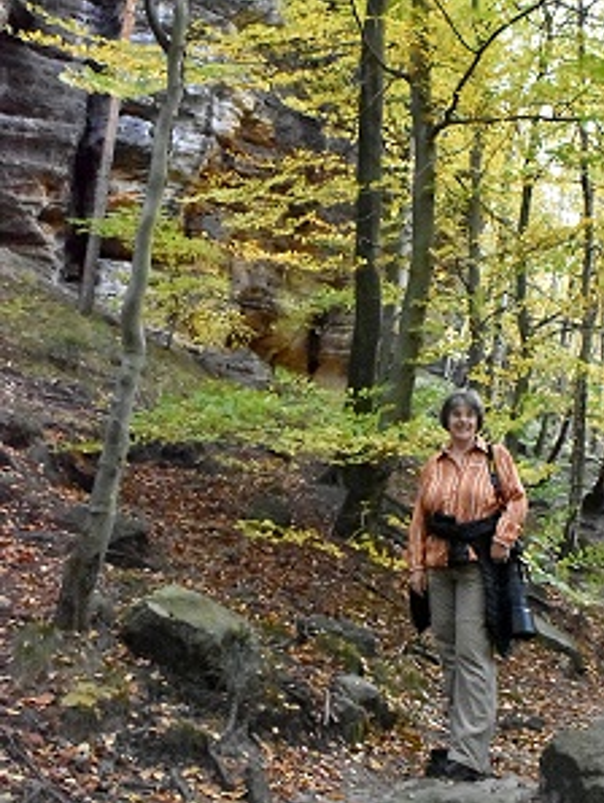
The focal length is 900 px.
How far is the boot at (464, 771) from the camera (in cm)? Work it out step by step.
Endpoints: (443, 762), (485, 779)
Physical size ≈ 19.2 cm
Size in the image = √((485 - 443)² + (779 - 762)²) = 45 px
Depth = focal length · physical size / size in the image = 900 · 19.2 / 45 = 384.0 cm
